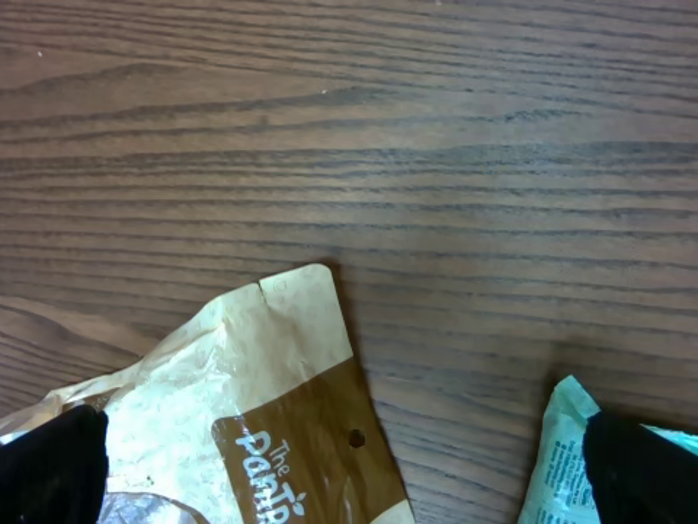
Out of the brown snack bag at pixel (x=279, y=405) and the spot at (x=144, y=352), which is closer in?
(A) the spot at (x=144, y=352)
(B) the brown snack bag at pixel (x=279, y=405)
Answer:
B
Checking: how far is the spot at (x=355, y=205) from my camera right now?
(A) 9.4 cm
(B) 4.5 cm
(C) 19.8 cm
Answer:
C
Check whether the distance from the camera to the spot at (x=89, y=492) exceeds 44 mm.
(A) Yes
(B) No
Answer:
A
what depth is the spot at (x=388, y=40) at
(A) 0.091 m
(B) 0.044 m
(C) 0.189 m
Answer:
C
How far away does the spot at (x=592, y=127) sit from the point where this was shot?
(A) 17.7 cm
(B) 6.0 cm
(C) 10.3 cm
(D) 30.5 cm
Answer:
A
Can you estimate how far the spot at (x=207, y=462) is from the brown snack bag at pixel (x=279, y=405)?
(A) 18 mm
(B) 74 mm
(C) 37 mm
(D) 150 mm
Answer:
C
